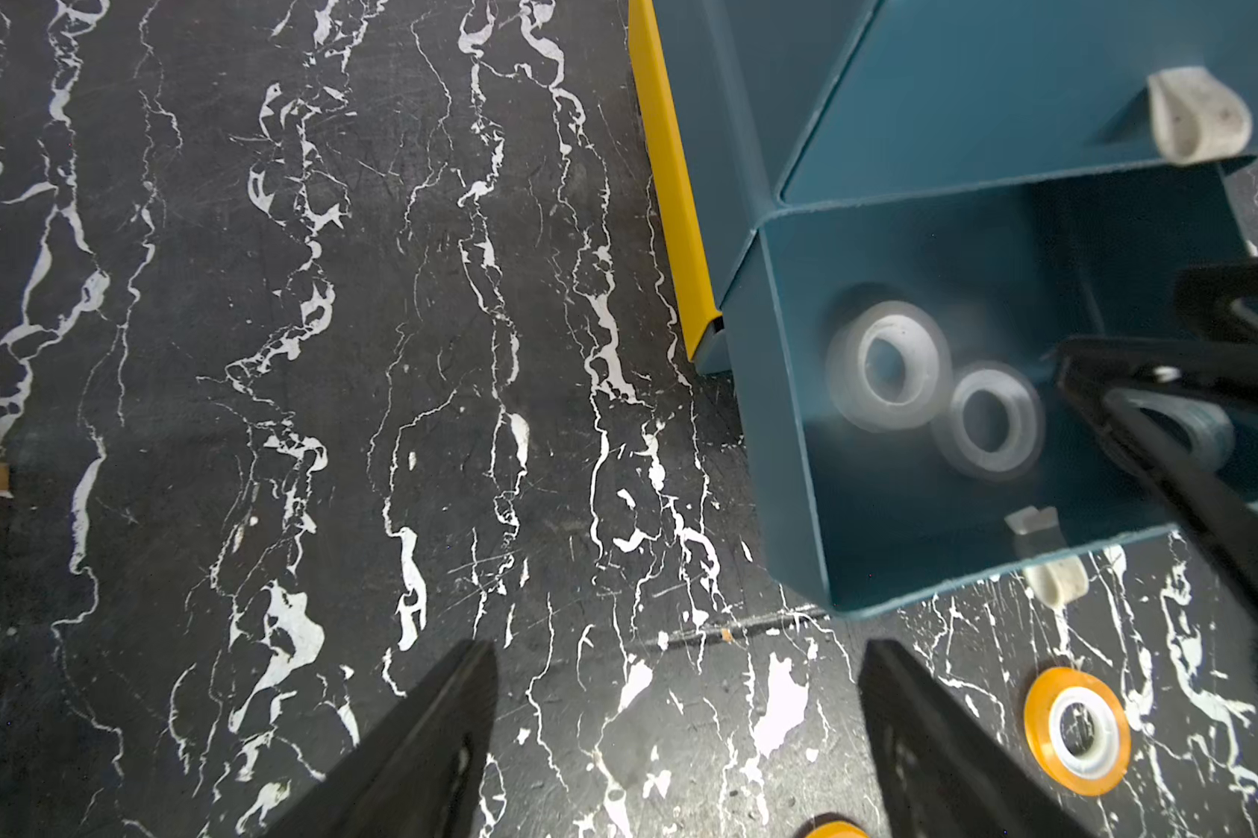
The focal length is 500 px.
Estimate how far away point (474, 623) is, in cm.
24.1
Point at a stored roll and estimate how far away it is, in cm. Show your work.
Position in the image: (885, 405)
Endpoints: (882, 302), (895, 429)
Span in pixels = sqrt((895 - 882)^2 + (429 - 302)^2) = 128 px
Physical span: about 4.9 cm
Distance from the camera = focal length * physical span / span in pixels = 500 * 4.9 / 128 = 19.1 cm
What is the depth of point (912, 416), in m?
0.20
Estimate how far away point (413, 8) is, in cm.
31.4
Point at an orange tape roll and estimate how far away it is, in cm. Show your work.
Position in the image: (1088, 772)
Endpoints: (1025, 731), (1129, 731)
Span in pixels = 1129 - 1025 = 104 px
Physical span: about 5.6 cm
Distance from the camera = focal length * physical span / span in pixels = 500 * 5.6 / 104 = 26.9 cm
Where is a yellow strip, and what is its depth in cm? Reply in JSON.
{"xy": [671, 172], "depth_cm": 23.8}
